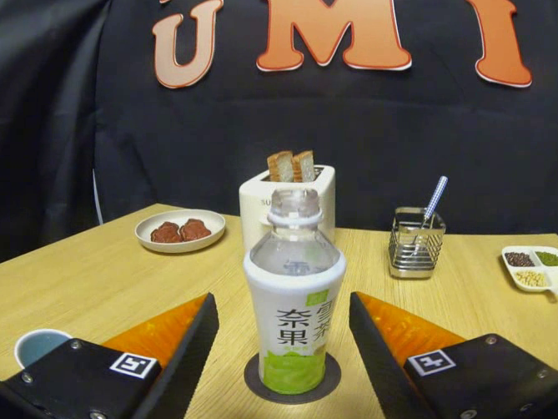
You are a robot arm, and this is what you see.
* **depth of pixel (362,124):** 21 in.
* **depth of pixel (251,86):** 23 in.
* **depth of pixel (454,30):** 14 in.
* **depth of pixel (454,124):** 18 in.
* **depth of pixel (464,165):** 18 in.
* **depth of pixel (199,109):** 26 in.
